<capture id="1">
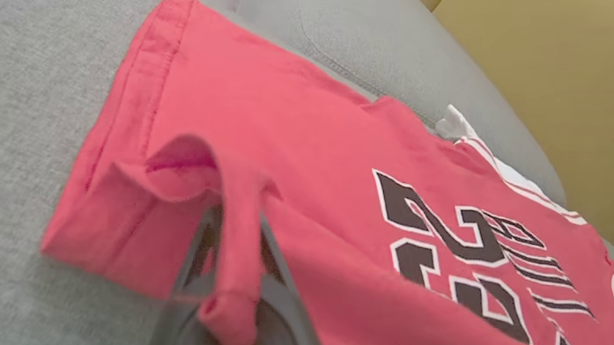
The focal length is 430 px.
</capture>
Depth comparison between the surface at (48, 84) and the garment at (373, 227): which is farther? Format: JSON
{"value": "garment at (373, 227)"}

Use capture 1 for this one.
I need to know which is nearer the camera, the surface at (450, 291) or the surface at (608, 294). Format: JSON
{"value": "surface at (450, 291)"}

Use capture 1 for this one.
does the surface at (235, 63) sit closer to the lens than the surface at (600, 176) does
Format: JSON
{"value": true}

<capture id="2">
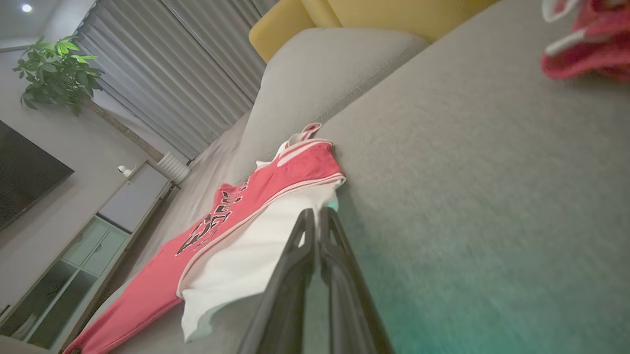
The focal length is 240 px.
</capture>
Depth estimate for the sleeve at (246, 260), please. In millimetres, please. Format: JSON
{"value_mm": 164}

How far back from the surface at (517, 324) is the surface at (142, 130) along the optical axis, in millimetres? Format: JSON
{"value_mm": 3288}

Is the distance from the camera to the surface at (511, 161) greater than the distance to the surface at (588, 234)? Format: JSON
{"value": true}

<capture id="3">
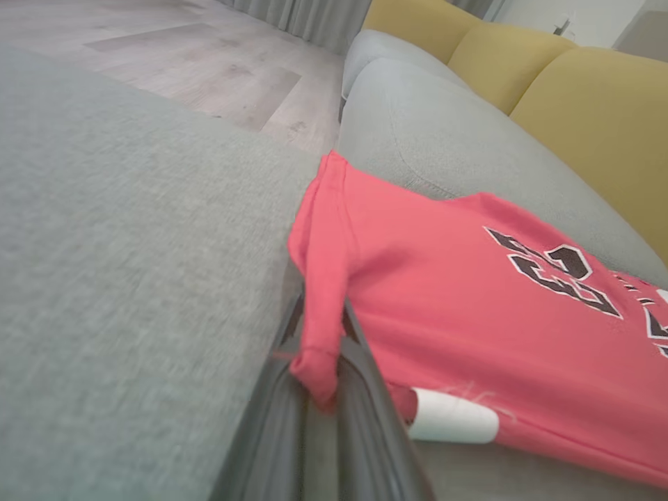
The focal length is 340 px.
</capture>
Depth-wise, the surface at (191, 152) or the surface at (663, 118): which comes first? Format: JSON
{"value": "surface at (191, 152)"}

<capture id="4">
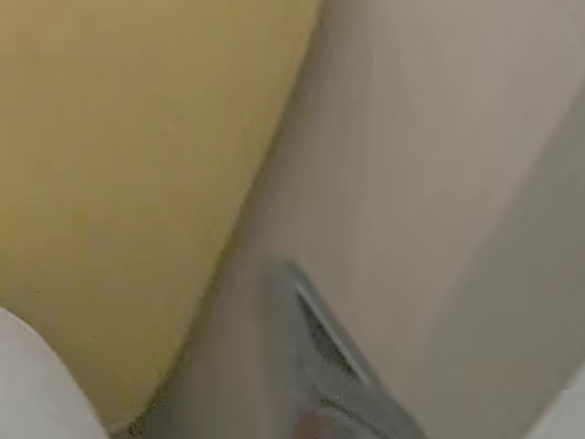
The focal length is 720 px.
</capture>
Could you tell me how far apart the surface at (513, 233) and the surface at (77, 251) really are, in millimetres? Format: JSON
{"value_mm": 295}

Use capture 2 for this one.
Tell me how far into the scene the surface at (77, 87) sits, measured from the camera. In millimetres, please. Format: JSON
{"value_mm": 2490}

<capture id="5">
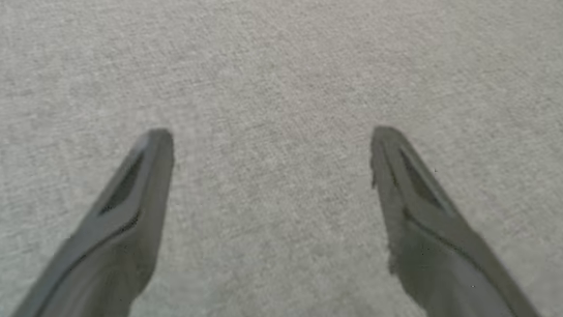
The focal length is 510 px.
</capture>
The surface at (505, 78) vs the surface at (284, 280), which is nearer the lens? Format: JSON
{"value": "surface at (284, 280)"}

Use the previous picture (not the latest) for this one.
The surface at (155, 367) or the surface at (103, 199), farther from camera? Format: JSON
{"value": "surface at (155, 367)"}

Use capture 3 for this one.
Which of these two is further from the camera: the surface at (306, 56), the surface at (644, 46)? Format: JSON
{"value": "surface at (306, 56)"}

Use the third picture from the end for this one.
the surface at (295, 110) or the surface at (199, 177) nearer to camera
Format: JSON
{"value": "surface at (199, 177)"}

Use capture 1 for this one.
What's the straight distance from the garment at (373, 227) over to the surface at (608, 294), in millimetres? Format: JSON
{"value_mm": 213}

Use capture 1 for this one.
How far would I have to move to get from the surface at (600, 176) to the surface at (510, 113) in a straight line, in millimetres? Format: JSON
{"value_mm": 182}

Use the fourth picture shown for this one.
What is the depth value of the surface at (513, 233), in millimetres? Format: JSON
{"value_mm": 492}

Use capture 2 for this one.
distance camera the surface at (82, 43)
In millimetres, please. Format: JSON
{"value_mm": 2843}

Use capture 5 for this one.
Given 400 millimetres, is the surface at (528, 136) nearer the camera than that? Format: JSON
{"value": true}

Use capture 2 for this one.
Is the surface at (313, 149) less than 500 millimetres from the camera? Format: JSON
{"value": true}

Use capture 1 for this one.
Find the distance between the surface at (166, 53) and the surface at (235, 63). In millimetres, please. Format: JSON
{"value_mm": 49}

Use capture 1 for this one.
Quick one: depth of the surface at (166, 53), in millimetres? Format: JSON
{"value_mm": 218}

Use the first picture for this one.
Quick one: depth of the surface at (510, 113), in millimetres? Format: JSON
{"value_mm": 887}

